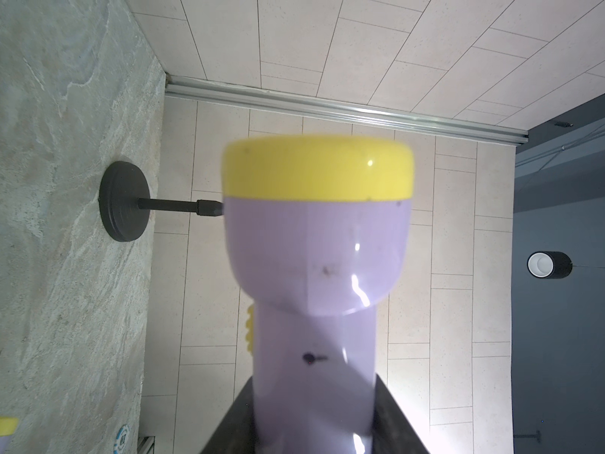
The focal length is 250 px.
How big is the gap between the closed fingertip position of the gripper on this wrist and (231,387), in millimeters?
590

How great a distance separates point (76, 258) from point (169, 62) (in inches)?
16.60

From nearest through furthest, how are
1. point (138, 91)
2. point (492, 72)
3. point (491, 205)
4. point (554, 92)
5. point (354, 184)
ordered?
point (354, 184)
point (138, 91)
point (492, 72)
point (554, 92)
point (491, 205)

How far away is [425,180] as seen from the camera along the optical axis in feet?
2.23

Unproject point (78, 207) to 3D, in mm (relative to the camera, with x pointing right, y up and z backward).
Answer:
(-264, 21, -314)

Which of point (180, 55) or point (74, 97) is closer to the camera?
point (74, 97)

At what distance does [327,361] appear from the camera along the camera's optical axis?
68 mm

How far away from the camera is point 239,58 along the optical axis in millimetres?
529

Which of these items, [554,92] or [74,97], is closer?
[74,97]

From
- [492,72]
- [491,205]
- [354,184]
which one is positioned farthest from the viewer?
[491,205]

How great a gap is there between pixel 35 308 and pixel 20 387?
0.07 metres

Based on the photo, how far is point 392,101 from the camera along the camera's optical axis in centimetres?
61.9

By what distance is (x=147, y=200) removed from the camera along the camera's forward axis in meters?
0.41

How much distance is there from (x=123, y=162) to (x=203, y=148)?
0.23 meters

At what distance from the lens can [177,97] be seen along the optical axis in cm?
60.3

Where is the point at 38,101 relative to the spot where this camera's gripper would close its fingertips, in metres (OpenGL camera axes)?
(-0.258, 0.168, -0.170)

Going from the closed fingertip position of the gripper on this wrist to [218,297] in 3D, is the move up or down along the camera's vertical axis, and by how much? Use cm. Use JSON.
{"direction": "down", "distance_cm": 9.8}

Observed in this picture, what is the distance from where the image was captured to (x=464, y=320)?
0.67m

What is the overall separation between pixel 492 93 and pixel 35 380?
0.88 metres

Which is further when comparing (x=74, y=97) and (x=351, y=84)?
(x=351, y=84)

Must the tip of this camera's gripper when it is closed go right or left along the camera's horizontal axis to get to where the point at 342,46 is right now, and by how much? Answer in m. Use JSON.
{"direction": "right", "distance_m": 0.071}

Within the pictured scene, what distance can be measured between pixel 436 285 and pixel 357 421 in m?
0.69

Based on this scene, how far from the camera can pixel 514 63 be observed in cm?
48.2

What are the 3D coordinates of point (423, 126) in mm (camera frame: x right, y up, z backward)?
(321, 246, -668)

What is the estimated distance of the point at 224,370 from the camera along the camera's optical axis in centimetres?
57.7

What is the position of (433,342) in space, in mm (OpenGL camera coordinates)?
(349, -290, -647)

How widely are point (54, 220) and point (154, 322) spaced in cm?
34.7
